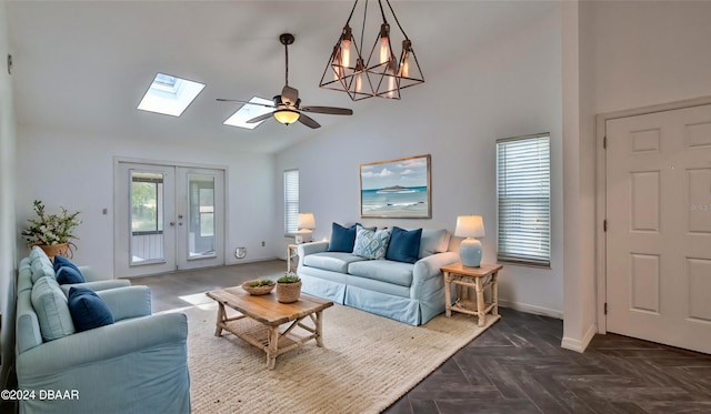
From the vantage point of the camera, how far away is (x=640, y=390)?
218 cm

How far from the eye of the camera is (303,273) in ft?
15.3

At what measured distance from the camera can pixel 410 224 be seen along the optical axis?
472 cm

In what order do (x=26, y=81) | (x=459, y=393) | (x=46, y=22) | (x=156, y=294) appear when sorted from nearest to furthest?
1. (x=459, y=393)
2. (x=46, y=22)
3. (x=26, y=81)
4. (x=156, y=294)

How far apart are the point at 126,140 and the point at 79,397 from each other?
515cm

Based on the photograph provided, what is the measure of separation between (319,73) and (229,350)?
10.8ft

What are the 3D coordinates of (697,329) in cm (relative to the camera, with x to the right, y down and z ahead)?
(280, 100, 267)

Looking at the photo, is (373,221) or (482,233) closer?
(482,233)

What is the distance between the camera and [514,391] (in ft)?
7.19

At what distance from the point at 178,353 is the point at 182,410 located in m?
0.32

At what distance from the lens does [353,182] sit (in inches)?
217

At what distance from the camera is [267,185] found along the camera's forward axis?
733 centimetres

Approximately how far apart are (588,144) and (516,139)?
825mm

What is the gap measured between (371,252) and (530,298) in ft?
6.17

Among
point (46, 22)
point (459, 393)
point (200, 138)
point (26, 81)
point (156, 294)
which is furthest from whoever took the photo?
point (200, 138)

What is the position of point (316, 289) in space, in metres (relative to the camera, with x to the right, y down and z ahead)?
(-0.53, 1.11, 4.42)

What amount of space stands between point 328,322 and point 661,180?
3.30m

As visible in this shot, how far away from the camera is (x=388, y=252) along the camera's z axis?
4.11 m

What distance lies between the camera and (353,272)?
393 cm

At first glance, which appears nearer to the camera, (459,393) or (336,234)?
(459,393)

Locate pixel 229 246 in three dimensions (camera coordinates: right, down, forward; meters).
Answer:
(-2.61, 0.83, 6.76)

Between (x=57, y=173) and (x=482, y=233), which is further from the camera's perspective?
(x=57, y=173)

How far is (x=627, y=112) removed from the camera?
2.93 metres
